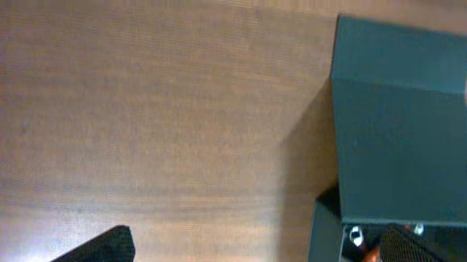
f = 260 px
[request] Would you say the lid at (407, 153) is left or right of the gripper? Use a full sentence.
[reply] To reach the lid at (407, 153), the hand has to go right.
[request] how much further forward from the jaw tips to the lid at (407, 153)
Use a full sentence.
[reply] The approach depth from the fingertips to the lid at (407, 153) is about 21.7 centimetres.
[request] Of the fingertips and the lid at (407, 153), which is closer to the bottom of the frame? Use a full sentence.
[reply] The fingertips are nearer the bottom of the frame than the lid at (407, 153).
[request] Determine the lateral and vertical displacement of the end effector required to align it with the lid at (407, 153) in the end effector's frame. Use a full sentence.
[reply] It's 18.6 centimetres right and 7.9 centimetres down in the gripper's frame.
